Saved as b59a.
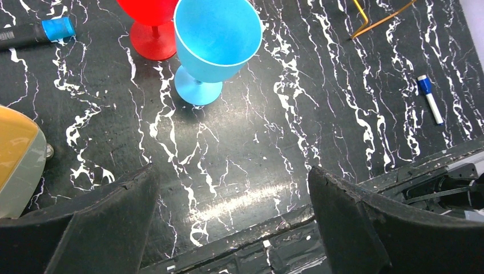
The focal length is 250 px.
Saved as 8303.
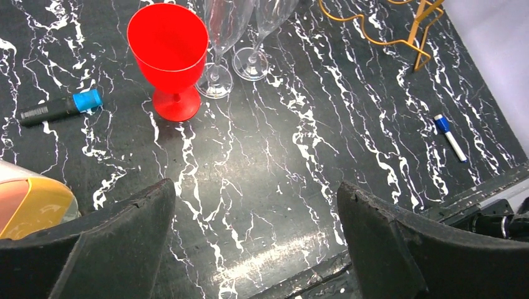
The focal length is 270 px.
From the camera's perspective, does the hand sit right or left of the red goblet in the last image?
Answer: right
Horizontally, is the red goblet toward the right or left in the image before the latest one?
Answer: left
